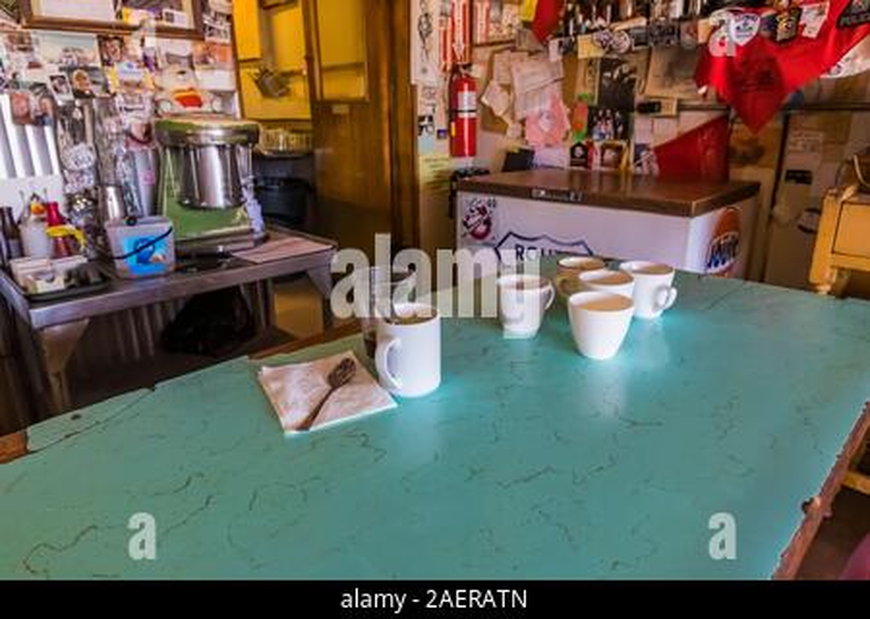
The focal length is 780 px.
Input: Find the depth of the white plastic container located at <142, 246>. Round it.
Output: About 6 feet
Input: Compute the depth of the bottle on shelf located at <35, 231> in camera coordinates. Round it.
Output: About 6 feet
Input: Could you check which is nearer to the camera, the red fire extinguisher located at <463, 113> or the spot at pixel <783, 153>?
Output: The spot at pixel <783, 153>
Input: Tell me the distance from the viewpoint to the spot at pixel <157, 258>. Round it.
Output: About 6 feet
Input: The red fire extinguisher located at <463, 113> and the bottle on shelf located at <35, 231>: distance? Round it.
Output: About 6 feet
